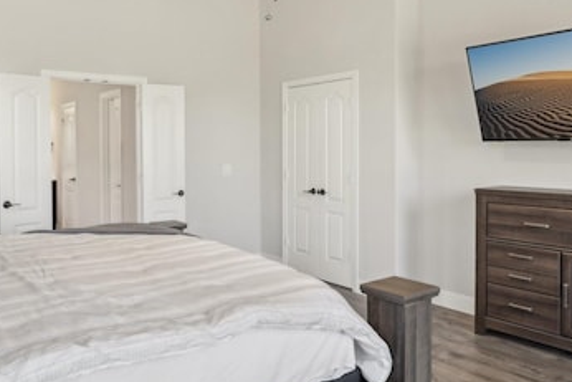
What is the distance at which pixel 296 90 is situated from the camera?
17.6 ft

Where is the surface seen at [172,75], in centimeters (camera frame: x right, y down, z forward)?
(-116, -118, 513)

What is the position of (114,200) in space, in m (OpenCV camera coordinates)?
(-2.01, 0.11, 5.94)

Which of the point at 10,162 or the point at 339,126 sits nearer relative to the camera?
the point at 10,162

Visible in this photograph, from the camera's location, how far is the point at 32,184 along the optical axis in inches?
166

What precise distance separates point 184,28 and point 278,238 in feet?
8.03

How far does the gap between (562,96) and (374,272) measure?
2.05 metres

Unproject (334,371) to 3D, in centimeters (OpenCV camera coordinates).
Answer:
(15, 59, 183)

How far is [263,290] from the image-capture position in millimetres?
1914

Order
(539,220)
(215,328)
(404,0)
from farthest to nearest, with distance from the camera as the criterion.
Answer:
(404,0) > (539,220) > (215,328)

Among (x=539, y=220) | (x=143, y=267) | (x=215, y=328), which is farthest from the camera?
(x=539, y=220)

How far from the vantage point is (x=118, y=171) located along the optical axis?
5.83 metres

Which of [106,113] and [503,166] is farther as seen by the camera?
[106,113]

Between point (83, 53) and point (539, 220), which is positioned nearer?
point (539, 220)

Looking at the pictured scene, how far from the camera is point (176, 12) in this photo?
510cm

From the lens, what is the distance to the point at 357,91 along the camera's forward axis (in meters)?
4.73

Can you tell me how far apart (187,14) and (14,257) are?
354 centimetres

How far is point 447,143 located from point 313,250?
169 cm

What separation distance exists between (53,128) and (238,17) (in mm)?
3730

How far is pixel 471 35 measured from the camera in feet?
13.9

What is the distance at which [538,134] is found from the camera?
12.3ft

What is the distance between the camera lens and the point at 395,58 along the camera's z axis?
4.41 metres

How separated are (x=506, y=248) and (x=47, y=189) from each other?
11.8 ft
